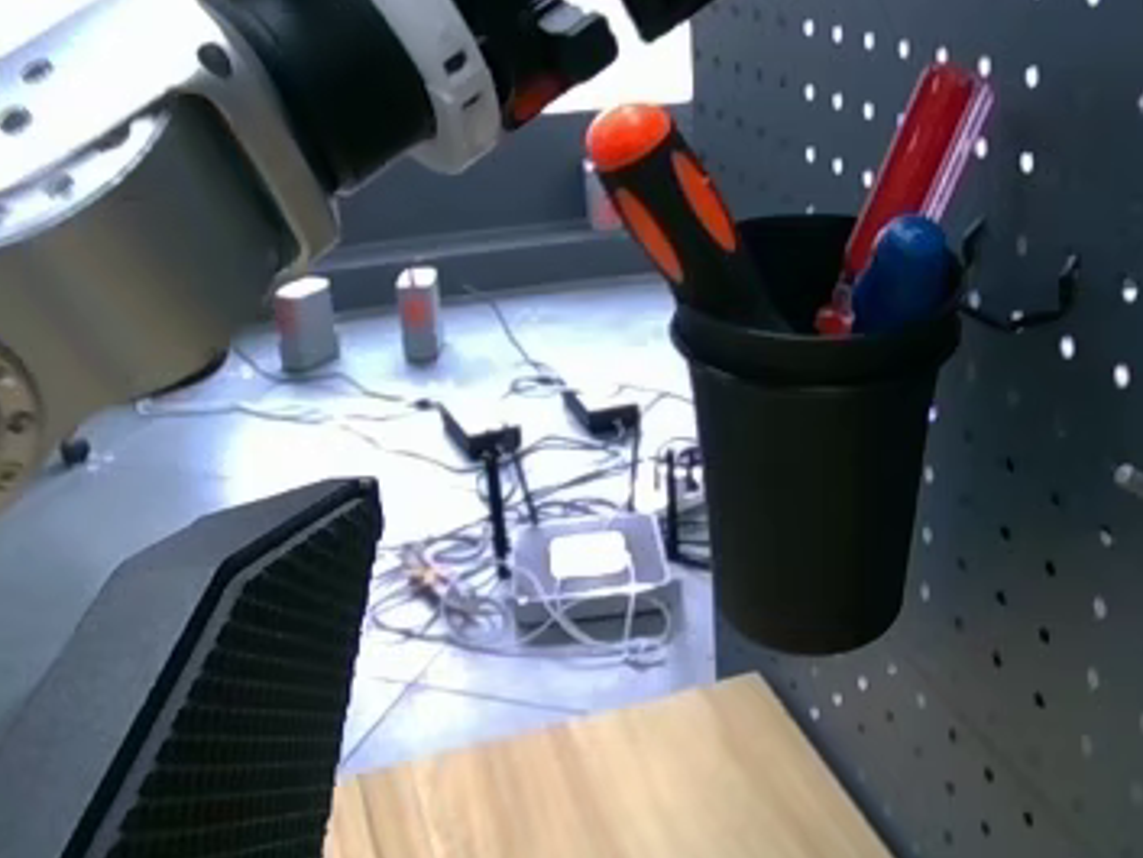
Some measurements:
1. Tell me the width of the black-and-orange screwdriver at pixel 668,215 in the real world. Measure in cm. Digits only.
2.3
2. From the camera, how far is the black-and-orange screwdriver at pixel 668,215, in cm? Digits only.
30.9
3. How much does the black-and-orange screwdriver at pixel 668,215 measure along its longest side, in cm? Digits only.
6.2
